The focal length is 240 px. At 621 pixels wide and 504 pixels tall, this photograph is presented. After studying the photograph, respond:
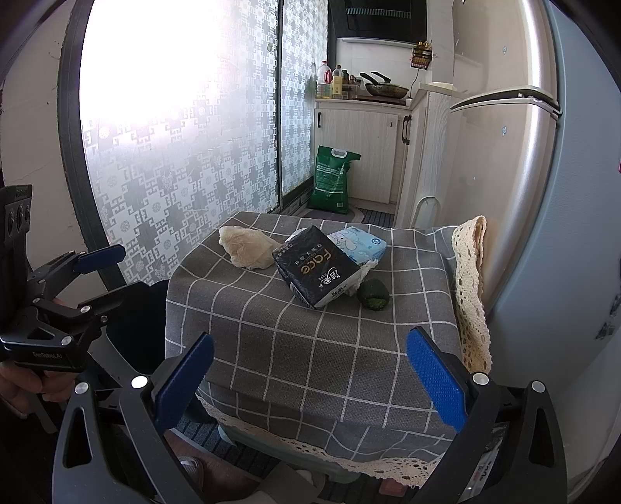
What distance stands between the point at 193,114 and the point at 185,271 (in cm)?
57.9

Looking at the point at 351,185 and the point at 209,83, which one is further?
the point at 351,185

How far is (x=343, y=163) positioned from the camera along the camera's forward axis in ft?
4.562

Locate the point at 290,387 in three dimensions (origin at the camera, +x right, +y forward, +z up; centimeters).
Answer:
(-1.5, 16.9, -9.9)

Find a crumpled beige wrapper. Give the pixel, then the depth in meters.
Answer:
(248,248), 0.264 meters

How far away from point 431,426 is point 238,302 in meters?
0.189

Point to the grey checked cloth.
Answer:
(311, 341)

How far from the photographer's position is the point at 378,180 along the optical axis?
1423mm

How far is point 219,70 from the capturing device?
21.61 inches

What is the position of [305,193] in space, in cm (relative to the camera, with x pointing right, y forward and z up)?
(-3.0, 153.8, 45.2)

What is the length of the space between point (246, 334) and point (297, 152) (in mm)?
1387

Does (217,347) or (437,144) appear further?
(437,144)

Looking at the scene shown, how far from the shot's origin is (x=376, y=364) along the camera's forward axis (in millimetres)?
158

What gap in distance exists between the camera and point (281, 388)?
17.0 centimetres

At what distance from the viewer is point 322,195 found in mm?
1455

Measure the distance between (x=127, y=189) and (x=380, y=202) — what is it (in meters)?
1.424

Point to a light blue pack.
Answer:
(361,242)

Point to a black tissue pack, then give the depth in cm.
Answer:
(314, 268), 21.2 cm

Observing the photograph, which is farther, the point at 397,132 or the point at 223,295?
the point at 397,132

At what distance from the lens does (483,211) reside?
21.0cm

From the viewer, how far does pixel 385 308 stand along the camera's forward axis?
217 millimetres
